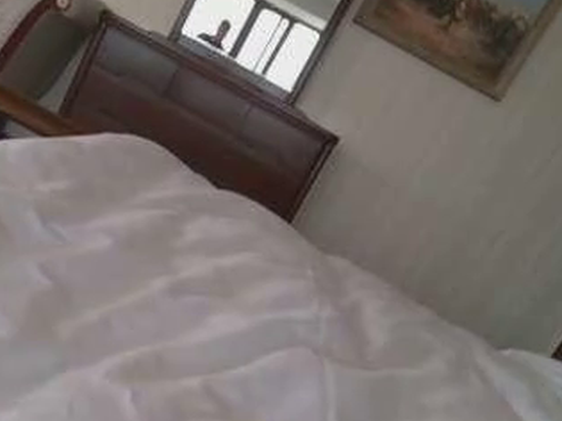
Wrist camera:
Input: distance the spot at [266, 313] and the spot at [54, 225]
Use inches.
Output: ~10.7 in.
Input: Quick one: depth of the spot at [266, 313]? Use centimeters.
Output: ~81.5 cm.
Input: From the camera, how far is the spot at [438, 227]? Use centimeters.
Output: ~367.4 cm.
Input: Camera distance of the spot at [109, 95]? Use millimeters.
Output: ~3085 mm.
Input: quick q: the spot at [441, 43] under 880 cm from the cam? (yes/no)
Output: Yes.
